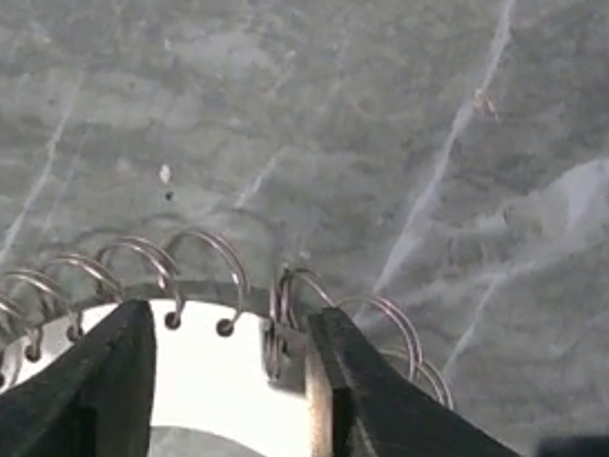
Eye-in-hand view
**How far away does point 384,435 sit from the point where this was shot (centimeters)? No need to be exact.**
9 cm.

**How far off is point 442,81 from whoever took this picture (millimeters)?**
174 mm.

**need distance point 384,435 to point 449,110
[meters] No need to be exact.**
0.10 m.

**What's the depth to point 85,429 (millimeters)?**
104 mm.

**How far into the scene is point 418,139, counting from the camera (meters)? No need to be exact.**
0.18 m.

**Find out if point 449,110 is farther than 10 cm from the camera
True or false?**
True.

